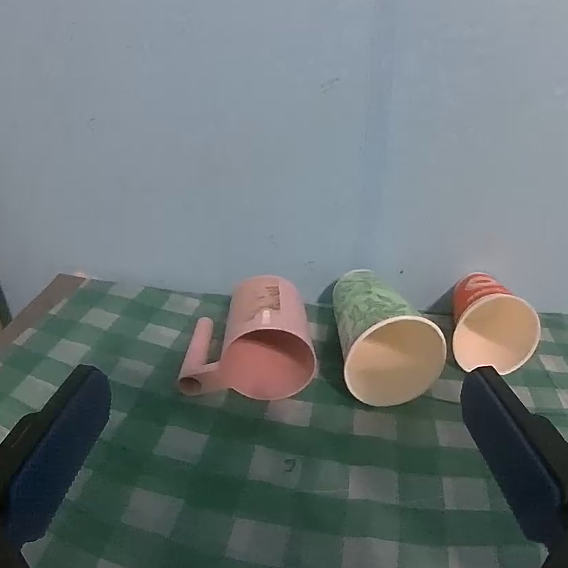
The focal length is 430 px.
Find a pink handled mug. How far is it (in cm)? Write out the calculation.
Position in the image: (269, 359)
Opposite edges: (245, 395), (253, 277)
Apparent size = sqrt((253 - 245)^2 + (395 - 277)^2) = 118 px
Physical size ≈ 10.4 cm
Depth = focal length * physical size / apparent size = 430 * 10.4 / 118 = 37.9 cm
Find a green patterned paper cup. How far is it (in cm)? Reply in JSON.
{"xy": [395, 353], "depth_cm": 36.3}
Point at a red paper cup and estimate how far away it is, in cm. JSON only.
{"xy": [495, 332], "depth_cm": 39.9}
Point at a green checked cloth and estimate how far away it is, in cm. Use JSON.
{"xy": [314, 531], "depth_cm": 21.9}
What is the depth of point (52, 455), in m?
0.072
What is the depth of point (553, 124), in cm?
37.3
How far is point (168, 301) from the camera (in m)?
0.447
